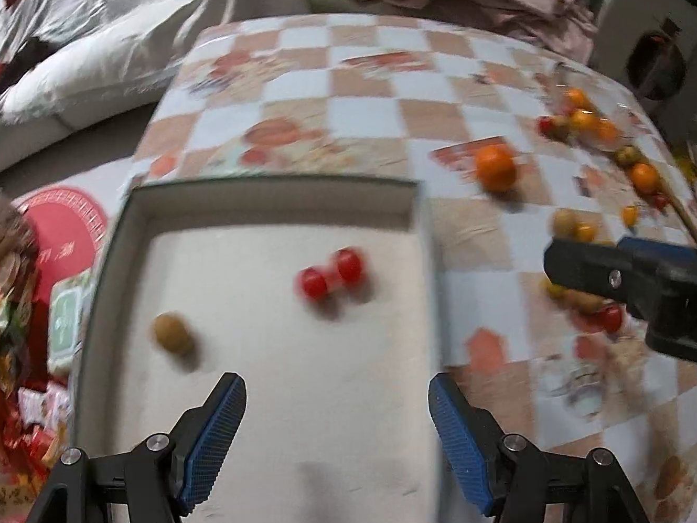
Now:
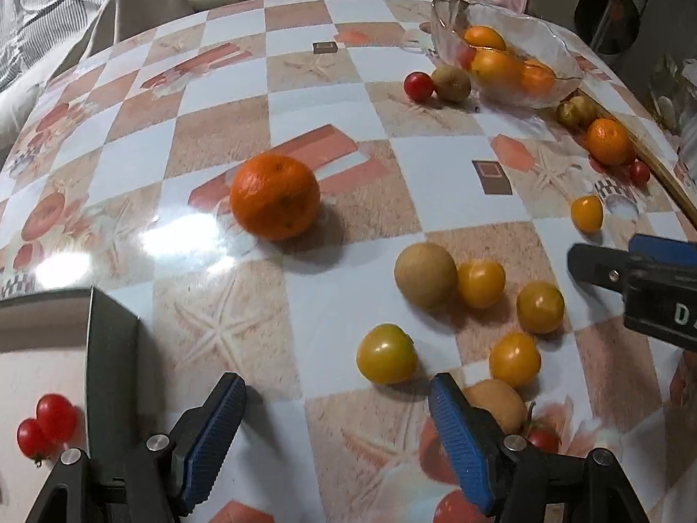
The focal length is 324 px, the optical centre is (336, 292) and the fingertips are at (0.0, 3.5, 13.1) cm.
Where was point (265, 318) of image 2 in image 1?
[491, 229]
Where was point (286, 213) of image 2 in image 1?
[508, 178]
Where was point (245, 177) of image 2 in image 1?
[488, 154]
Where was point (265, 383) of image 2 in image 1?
[496, 261]
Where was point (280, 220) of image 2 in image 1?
[503, 182]
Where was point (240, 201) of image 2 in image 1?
[484, 166]
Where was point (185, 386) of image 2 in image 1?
[455, 257]
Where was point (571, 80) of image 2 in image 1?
[627, 138]
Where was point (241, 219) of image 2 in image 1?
[481, 176]
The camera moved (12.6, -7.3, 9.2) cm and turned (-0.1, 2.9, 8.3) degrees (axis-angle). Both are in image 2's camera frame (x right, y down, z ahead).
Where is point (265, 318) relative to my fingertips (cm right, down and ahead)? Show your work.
Same point in image 1: (491, 229)
Lens distortion: too large to triangulate
Depth by eye ≈ 13.1 cm
Right of the camera = (x - centre x) * depth / focal length = (265 - 336) * 13.1 / 324 = -2.9 cm
Down from the camera = (y - centre y) * depth / focal length = (318 - 292) * 13.1 / 324 = 1.1 cm
Offset = (right, down, depth) - fingertips = (-2.9, 1.1, 13.1) - (0.0, 3.5, 13.1) = (-2.9, -2.4, 0.0) cm
Between the fingers? no
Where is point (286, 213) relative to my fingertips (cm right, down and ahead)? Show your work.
Same point in image 1: (508, 178)
Lens distortion: too large to triangulate
Depth by eye ≈ 12.4 cm
Right of the camera = (x - centre x) * depth / focal length = (286 - 336) * 12.4 / 324 = -1.9 cm
Down from the camera = (y - centre y) * depth / focal length = (213 - 292) * 12.4 / 324 = -3.0 cm
Offset = (right, down, depth) - fingertips = (-1.9, -3.0, 12.4) - (0.0, 3.5, 13.1) = (-1.9, -6.5, -0.7) cm
Between the fingers? no
